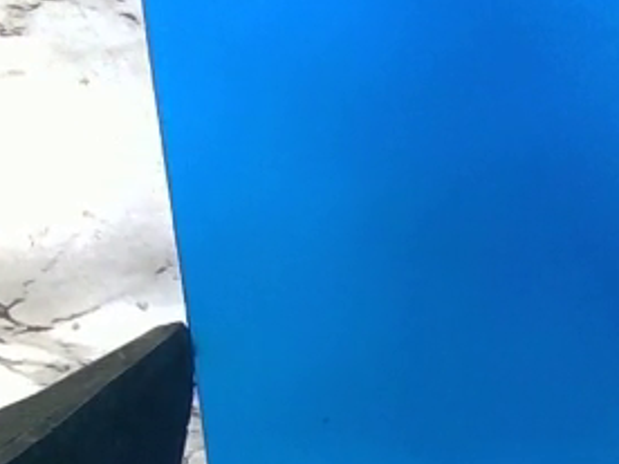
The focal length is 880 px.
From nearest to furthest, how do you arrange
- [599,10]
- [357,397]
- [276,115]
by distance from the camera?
[599,10] → [276,115] → [357,397]

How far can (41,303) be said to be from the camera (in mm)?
232

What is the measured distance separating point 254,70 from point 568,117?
0.216 ft

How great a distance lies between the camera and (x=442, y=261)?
7.65 inches

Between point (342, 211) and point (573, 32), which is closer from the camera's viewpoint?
point (573, 32)

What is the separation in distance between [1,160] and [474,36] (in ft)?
0.376

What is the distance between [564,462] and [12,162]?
149 millimetres

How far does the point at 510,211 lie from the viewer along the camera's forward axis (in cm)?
18.7

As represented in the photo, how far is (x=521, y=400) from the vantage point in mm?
203

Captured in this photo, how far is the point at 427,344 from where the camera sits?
7.96 inches

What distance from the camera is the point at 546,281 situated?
0.191 m

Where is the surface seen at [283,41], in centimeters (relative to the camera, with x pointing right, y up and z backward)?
(-0.5, 3.9, -18.3)

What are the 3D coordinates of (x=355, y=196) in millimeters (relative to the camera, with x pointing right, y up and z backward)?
(10, 8, -193)

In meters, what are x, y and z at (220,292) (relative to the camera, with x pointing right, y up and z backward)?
(-0.019, -0.014, -0.207)

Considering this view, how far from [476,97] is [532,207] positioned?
2.7 centimetres

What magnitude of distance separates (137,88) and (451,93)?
2.77 inches

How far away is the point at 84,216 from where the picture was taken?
219 mm

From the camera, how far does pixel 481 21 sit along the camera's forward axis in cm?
17.4

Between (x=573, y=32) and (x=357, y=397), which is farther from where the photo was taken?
(x=357, y=397)

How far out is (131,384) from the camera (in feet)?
0.415

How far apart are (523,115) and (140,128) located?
0.086 metres

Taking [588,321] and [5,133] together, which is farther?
[5,133]

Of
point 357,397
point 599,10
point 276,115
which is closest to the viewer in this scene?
point 599,10
